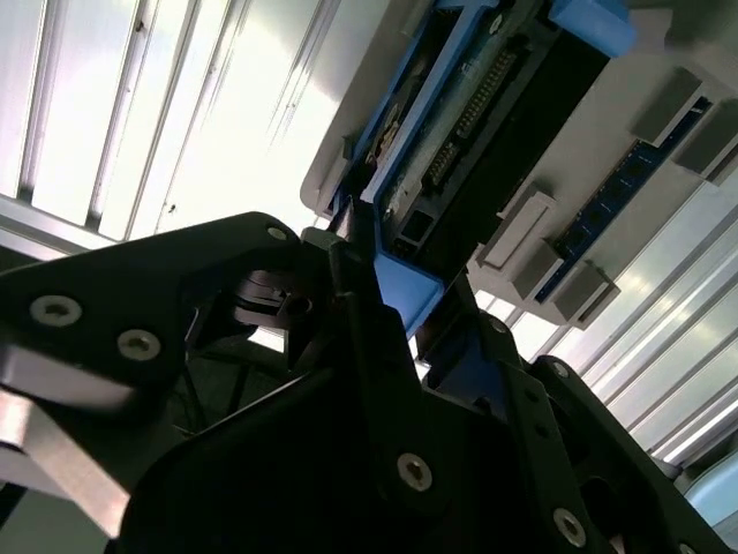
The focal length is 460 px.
Q1. Measure the point at (385, 84) to the fixture @ (646, 69), straight line. (in meters) Just the number.
A1. 0.137

Q2. i need the depth for the point at (375, 312)
(in meters) Just the number.
A2. 0.093

Q3. Estimate the camera's range to the fixture @ (646, 69). (in meters) Just the number.
A3. 0.238

